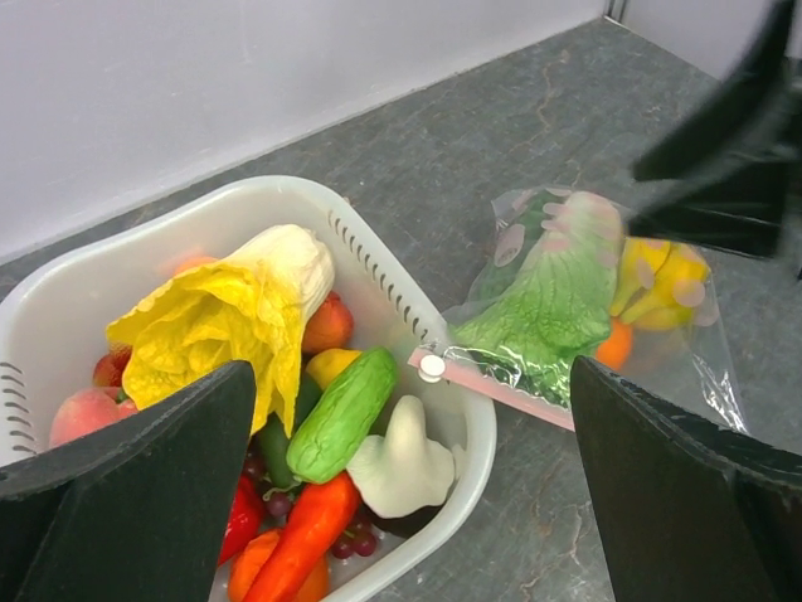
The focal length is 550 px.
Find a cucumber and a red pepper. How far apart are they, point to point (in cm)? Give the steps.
Cucumber: at (325, 441), depth ≈ 37.5 cm
Red pepper: at (329, 503), depth ≈ 38.0 cm
Offset across the image ≈ 4.5 cm
Depth offset = 38.0 − 37.5 = 0.5 cm
Total distance = √(offset across the image² + depth offset²) = √(4.5² + 0.5²) = 4.5 cm
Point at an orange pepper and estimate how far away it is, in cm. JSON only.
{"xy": [247, 566], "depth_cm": 37.5}
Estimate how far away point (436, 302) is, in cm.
57.2
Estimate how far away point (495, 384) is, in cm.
34.5
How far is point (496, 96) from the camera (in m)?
0.78
